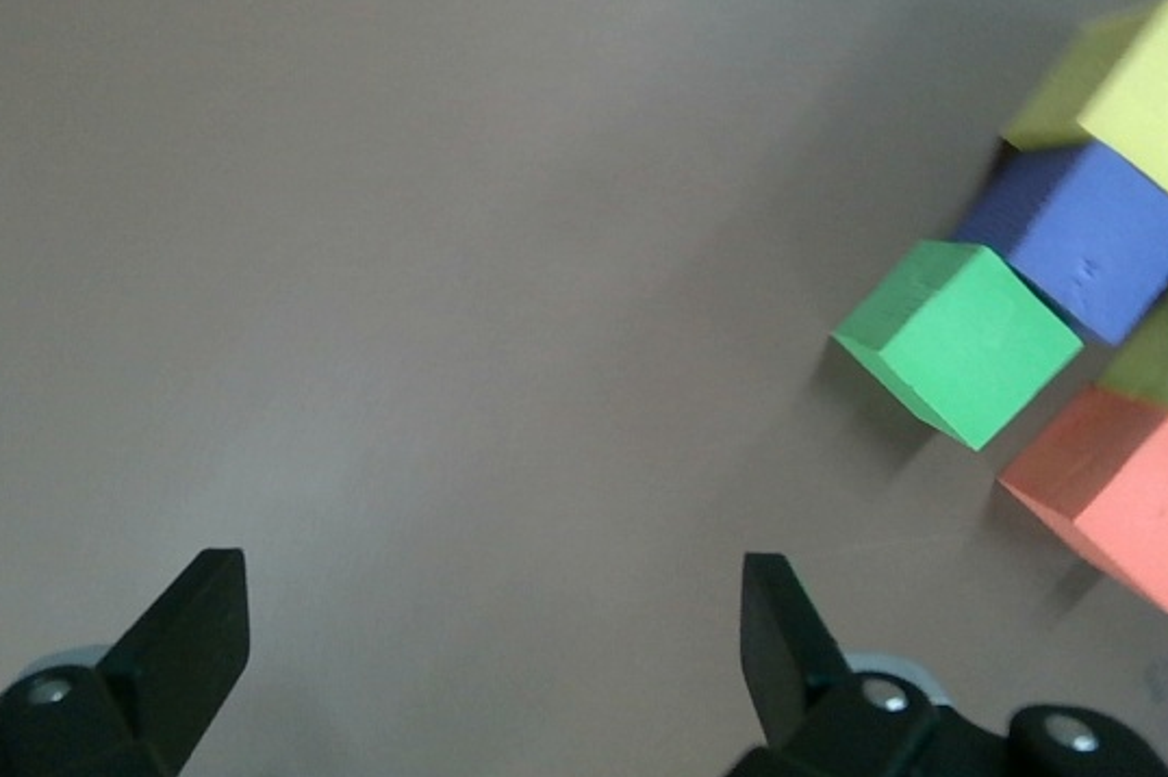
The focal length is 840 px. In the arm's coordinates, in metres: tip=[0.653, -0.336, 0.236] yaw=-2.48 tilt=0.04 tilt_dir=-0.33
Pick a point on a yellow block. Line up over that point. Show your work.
Yellow block: pixel (1140, 83)
Going straight down, the gripper lands at: (539, 387)
Gap right in the picture ≈ 0.244 m
Gap up in the picture ≈ 0.129 m
Picture right, in the arm's axes = (cos(yaw), sin(yaw)) = (cos(-2.48), sin(-2.48)) = (-0.789, -0.614)
Picture up, in the arm's axes = (-sin(yaw), cos(yaw)) = (0.614, -0.789)
Move = gap right · picture right + gap up · picture up = 0.244 · (-0.789, -0.614) + 0.129 · (0.614, -0.789) = (-0.113, -0.252) m
New position = tip + move = (0.653, -0.336) + (-0.113, -0.252) = (0.540, -0.588) m
Length of the move = √((-0.113)² + (-0.252)²) = 0.276 m
Already lined up (within 0.02 m)? 0.276 ≥ 0.02, so no
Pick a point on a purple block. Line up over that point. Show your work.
Purple block: pixel (1077, 220)
Going straight down, the gripper lands at: (539, 387)
Gap right in the picture ≈ 0.222 m
Gap up in the picture ≈ 0.075 m
Picture right, in the arm's axes = (cos(yaw), sin(yaw)) = (cos(-2.48), sin(-2.48)) = (-0.789, -0.614)
Picture up, in the arm's axes = (-sin(yaw), cos(yaw)) = (0.614, -0.789)
Move = gap right · picture right + gap up · picture up = 0.222 · (-0.789, -0.614) + 0.075 · (0.614, -0.789) = (-0.129, -0.195) m
New position = tip + move = (0.653, -0.336) + (-0.129, -0.195) = (0.524, -0.531) m
Length of the move = √((-0.129)² + (-0.195)²) = 0.234 m
Already lined up (within 0.02 m)? 0.234 ≥ 0.02, so no
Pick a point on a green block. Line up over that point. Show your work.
Green block: pixel (954, 333)
Going straight down, the gripper lands at: (539, 387)
Gap right in the picture ≈ 0.172 m
Gap up in the picture ≈ 0.030 m
Picture right, in the arm's axes = (cos(yaw), sin(yaw)) = (cos(-2.48), sin(-2.48)) = (-0.789, -0.614)
Picture up, in the arm's axes = (-sin(yaw), cos(yaw)) = (0.614, -0.789)
Move = gap right · picture right + gap up · picture up = 0.172 · (-0.789, -0.614) + 0.030 · (0.614, -0.789) = (-0.117, -0.129) m
New position = tip + move = (0.653, -0.336) + (-0.117, -0.129) = (0.536, -0.465) m
Length of the move = √((-0.117)² + (-0.129)²) = 0.174 m
Already lined up (within 0.02 m)? 0.174 ≥ 0.02, so no
